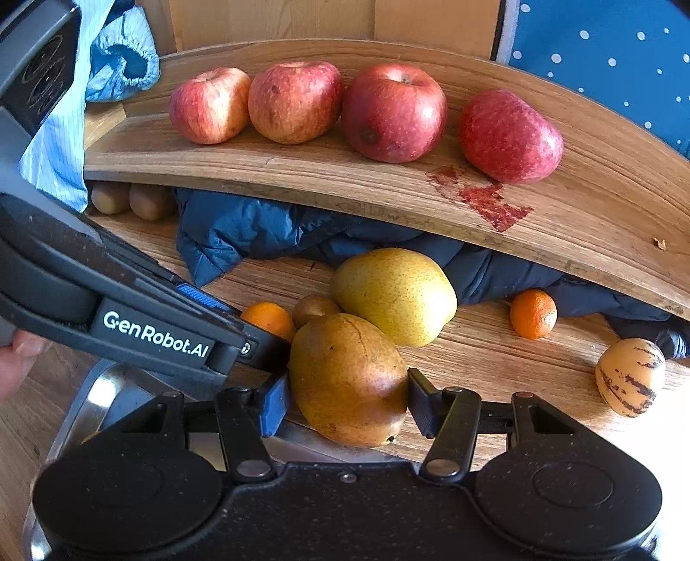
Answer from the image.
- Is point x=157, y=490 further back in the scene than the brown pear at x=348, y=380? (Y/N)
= N
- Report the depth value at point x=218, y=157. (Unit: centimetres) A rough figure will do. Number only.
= 20
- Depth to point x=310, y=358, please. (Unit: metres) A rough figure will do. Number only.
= 0.13
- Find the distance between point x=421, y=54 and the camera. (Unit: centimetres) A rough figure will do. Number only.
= 18
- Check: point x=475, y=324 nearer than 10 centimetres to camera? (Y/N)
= N
